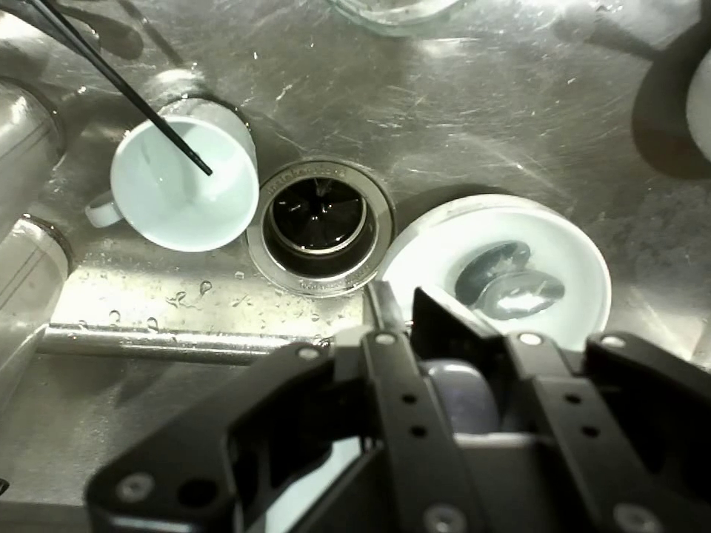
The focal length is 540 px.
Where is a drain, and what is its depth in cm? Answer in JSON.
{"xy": [318, 234], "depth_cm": 45.4}
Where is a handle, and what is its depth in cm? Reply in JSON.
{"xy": [104, 215], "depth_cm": 34.2}
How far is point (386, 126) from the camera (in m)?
0.380
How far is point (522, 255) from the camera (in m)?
0.387
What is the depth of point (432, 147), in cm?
38.8
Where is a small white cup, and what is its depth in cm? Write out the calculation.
Position in the image: (189, 208)
Opposite edges: (116, 153), (258, 195)
Apparent size = √((258 − 116)² + (195 − 153)²) = 148 px
Real size ≈ 8.6 cm
Distance from the camera = focal length × real size / apparent size = 540 × 8.6 / 148 = 31.4 cm
